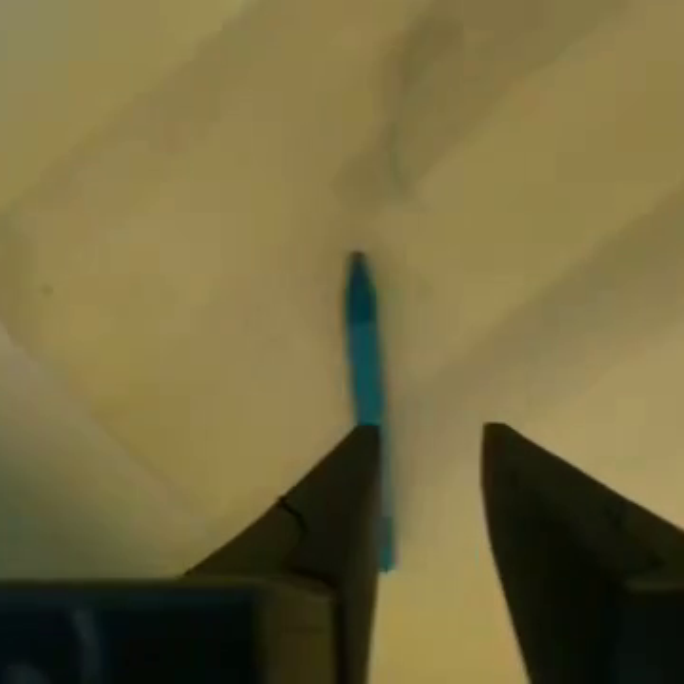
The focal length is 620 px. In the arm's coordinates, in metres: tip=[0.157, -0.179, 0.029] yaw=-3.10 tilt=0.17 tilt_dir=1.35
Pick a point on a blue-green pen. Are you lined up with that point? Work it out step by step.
Blue-green pen: at (363, 361)
Spot straight below the gripper: (429, 360)
Error right in the picture ≈ -0.014 m
Error up in the picture ≈ -0.001 m
Picture right, in the arm's axes = (cos(yaw), sin(yaw)) = (cos(-3.10), sin(-3.10)) = (-0.999, -0.042)
Picture up, in the arm's axes = (-sin(yaw), cos(yaw)) = (0.042, -0.999)
Move = error right × picture right + error up × picture up = -0.014 × (-0.999, -0.042) + (-0.001) × (0.042, -0.999) = (0.014, 0.002) m
Target = tip + move = (0.157, -0.179) + (0.014, 0.002) = (0.171, -0.177) m
Distance to move = √(0.014² + 0.002²) = 0.014 m
Lined up (within 0.02 m)? 0.014 < 0.02, so yes
